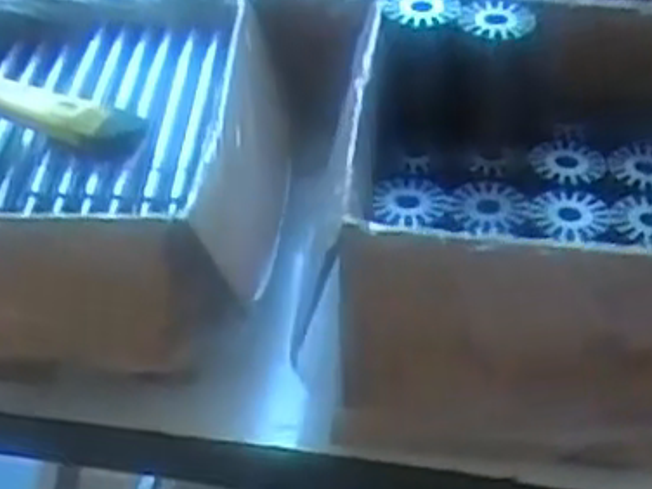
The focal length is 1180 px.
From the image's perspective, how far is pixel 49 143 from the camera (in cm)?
75.5

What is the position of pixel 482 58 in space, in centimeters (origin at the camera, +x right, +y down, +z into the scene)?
(10.3, -12.2, 76.2)

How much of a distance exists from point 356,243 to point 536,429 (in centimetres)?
15.9

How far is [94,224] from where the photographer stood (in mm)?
663

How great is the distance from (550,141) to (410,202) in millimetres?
119

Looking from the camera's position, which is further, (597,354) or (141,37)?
(141,37)

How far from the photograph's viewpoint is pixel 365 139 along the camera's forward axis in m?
0.680

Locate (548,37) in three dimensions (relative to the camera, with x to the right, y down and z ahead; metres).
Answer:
(0.149, -0.138, 0.772)

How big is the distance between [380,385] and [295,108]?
0.262m

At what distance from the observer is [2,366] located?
71.8 centimetres

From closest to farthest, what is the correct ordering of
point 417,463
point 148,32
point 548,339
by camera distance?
1. point 548,339
2. point 417,463
3. point 148,32

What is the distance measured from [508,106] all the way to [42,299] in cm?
32.5

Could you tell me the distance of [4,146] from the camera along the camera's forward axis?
2.556ft

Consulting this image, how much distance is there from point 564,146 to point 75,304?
1.126 feet

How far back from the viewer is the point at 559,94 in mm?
790

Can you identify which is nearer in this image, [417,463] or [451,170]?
[417,463]

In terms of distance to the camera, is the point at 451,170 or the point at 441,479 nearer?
the point at 441,479

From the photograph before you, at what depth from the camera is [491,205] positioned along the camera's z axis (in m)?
0.759

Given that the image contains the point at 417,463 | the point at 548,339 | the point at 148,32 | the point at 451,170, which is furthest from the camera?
the point at 148,32

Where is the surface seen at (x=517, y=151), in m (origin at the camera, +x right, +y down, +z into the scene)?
(0.131, -0.063, 0.797)

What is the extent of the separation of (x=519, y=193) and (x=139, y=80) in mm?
315

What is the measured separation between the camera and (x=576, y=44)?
30.66 inches

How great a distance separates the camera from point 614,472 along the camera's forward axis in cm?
68.1
